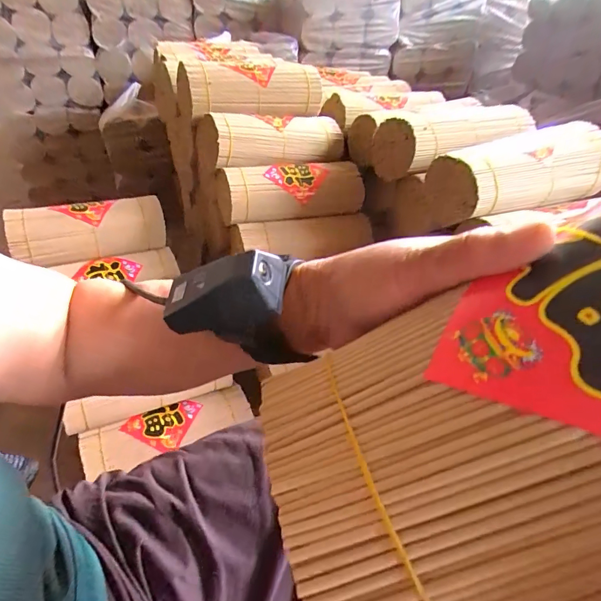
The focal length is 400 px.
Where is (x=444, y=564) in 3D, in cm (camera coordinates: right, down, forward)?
(4.5, 8.3, 12.7)

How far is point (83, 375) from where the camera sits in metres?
0.27

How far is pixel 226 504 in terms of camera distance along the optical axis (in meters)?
0.31

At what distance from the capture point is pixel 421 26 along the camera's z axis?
1.78m

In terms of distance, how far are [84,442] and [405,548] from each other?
752mm

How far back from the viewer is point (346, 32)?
5.166 feet

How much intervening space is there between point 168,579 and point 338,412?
0.709 ft

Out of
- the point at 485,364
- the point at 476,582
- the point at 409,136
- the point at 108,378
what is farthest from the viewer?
the point at 409,136

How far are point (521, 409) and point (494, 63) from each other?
2552 mm

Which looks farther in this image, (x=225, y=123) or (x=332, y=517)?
(x=225, y=123)

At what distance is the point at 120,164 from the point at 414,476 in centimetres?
189.4

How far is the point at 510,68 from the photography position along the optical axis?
7.027ft

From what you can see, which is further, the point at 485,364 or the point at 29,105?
the point at 29,105

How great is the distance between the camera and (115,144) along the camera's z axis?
1.64 m

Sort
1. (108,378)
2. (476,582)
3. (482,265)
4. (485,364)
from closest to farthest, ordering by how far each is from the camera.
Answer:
(476,582)
(485,364)
(482,265)
(108,378)

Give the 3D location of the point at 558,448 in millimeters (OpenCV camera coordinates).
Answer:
(78, 45, 125)

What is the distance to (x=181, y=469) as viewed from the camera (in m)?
0.33

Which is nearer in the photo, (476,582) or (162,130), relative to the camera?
(476,582)

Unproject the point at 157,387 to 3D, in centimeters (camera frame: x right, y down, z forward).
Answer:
(-10.4, 6.3, 28.3)

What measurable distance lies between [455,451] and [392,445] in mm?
22

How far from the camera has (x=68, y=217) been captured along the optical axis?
82.4 cm

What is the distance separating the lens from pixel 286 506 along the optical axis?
0.15 m

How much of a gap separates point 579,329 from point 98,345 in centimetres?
26.0
